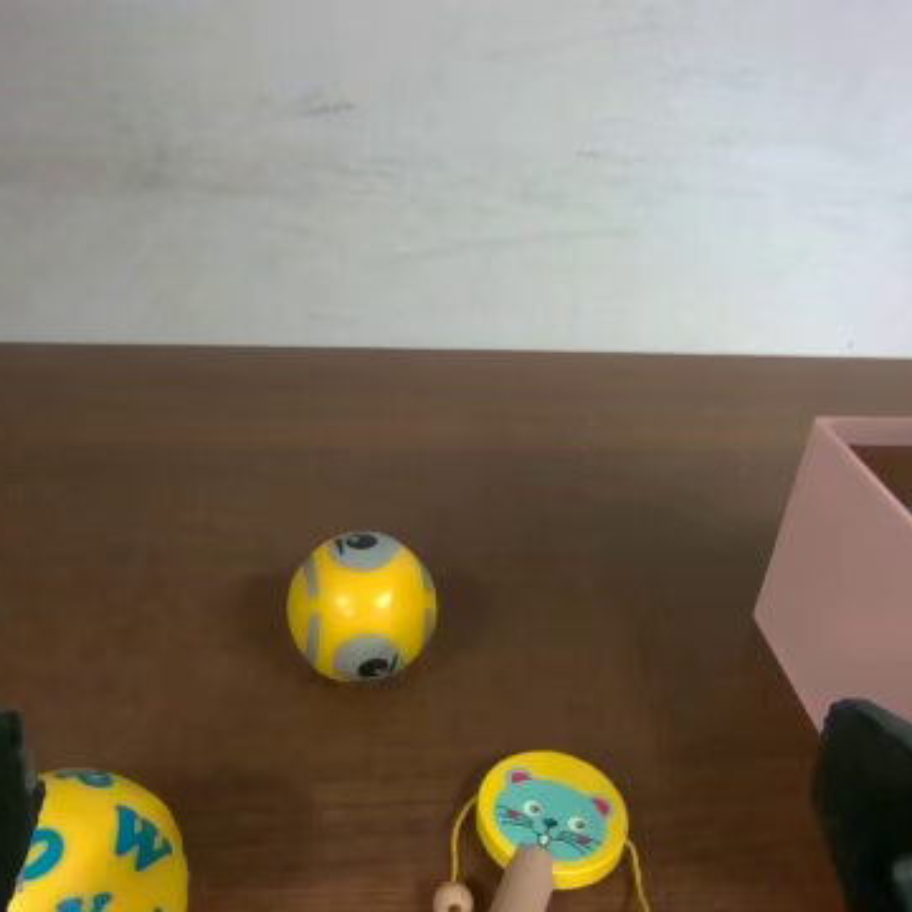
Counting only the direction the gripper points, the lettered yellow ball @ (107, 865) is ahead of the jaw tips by 6.2 centimeters.
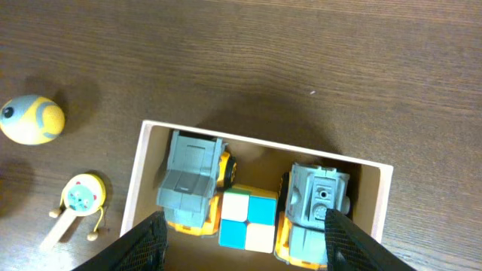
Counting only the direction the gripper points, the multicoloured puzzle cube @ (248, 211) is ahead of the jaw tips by 10.5 centimeters.
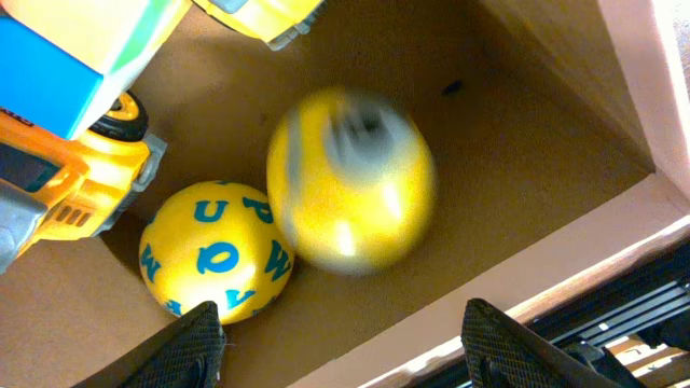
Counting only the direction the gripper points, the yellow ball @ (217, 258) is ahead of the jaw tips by 4.1 centimeters.
